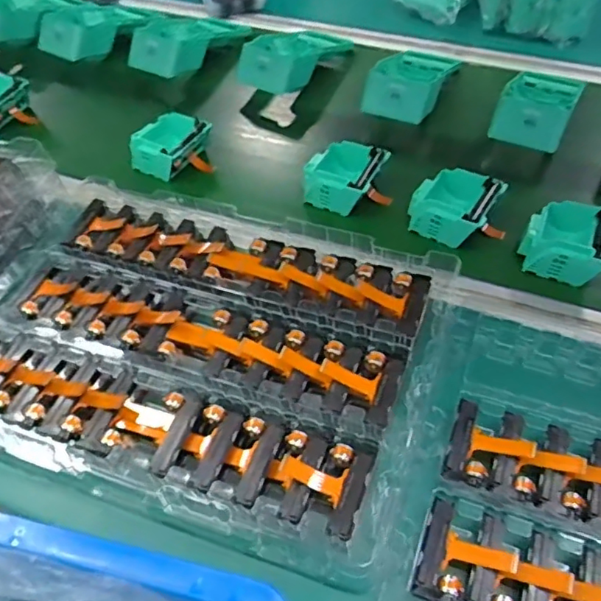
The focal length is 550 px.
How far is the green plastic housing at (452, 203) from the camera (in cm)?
55.6
